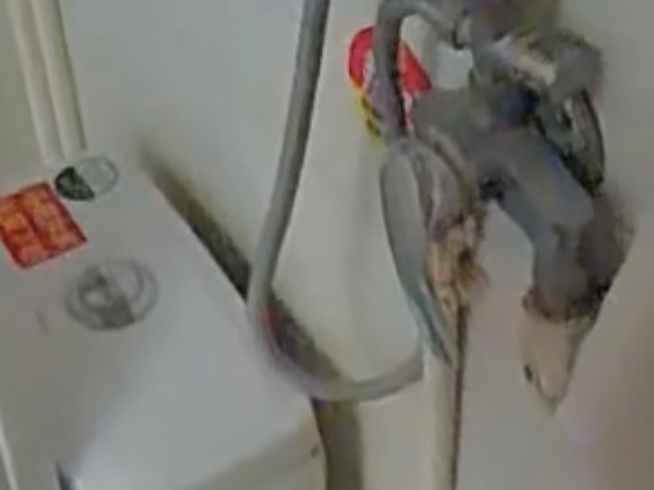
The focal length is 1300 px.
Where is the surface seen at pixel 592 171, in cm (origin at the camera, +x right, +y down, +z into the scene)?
(12.6, -3.5, 61.5)

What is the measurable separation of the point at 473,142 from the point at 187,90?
1.252 ft

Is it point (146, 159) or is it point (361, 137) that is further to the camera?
point (146, 159)

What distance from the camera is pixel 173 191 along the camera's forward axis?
1.044m

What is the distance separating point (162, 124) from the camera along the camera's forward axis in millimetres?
996

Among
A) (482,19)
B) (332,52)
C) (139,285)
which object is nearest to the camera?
(482,19)

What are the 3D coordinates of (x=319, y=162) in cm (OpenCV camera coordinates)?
(-0.5, -5.3, 82.1)

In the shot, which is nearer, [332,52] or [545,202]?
[545,202]

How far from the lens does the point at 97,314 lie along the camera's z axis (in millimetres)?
967

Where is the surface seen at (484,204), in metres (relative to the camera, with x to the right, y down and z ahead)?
(0.077, -0.020, 0.632)

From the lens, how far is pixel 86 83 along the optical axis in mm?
994

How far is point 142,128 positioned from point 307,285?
0.676 ft

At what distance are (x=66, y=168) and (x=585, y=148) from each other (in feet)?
1.907

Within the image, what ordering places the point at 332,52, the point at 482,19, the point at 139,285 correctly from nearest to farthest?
the point at 482,19, the point at 332,52, the point at 139,285

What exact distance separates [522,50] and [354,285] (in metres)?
0.342

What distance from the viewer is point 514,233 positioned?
0.758 meters

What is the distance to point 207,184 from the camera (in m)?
1.023

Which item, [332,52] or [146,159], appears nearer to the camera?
[332,52]

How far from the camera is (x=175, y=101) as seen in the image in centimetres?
96.7

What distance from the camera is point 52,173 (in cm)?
110.1

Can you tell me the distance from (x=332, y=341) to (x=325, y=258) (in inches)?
3.08

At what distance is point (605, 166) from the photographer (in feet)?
2.005

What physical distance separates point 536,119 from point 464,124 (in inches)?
1.34
